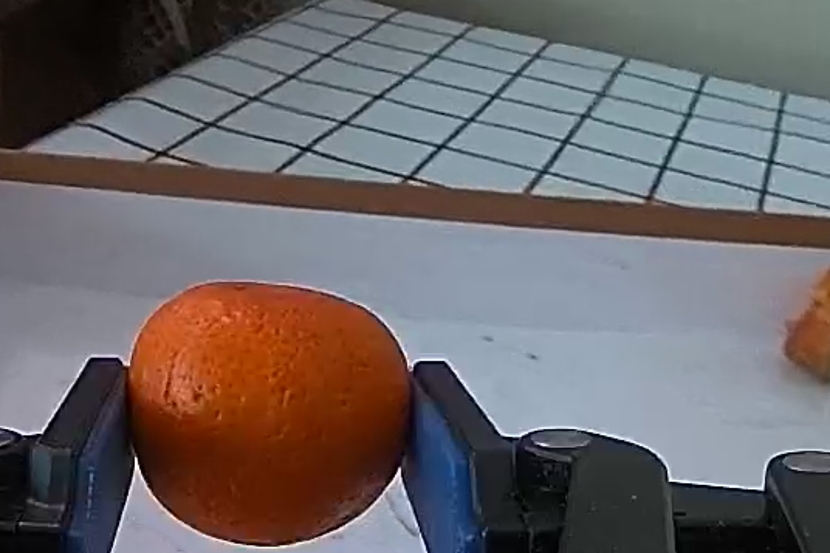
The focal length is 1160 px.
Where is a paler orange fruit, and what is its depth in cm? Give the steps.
Position in the image: (267, 398)
Edge pixels: (269, 284), (269, 544)
Span in the image = 544 − 284 = 260 px
Physical span ≈ 3.2 cm
Distance = focal length × physical span / span in the image = 1160 × 3.2 / 260 = 14.3 cm
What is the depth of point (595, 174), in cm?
48.6
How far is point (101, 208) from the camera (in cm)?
35.0
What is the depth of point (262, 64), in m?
0.59
